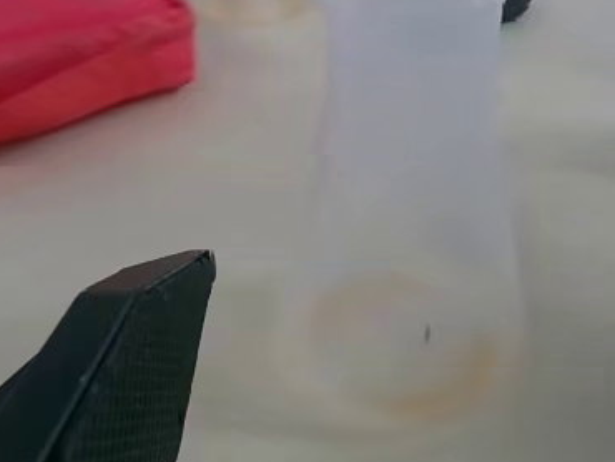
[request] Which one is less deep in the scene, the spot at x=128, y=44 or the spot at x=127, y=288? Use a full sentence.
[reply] Of the spot at x=128, y=44 and the spot at x=127, y=288, the one in front from the camera's view is the spot at x=127, y=288.
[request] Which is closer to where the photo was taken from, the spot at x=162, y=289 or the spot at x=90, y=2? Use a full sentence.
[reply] Depth-wise, of the spot at x=162, y=289 and the spot at x=90, y=2, the nearer is the spot at x=162, y=289.
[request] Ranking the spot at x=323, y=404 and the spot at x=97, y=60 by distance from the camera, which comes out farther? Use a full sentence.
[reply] Of the pair the spot at x=323, y=404 and the spot at x=97, y=60, the one farther out is the spot at x=97, y=60.
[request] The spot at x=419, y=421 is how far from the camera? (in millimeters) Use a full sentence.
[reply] The distance from the camera to the spot at x=419, y=421 comes out to 191 millimetres.
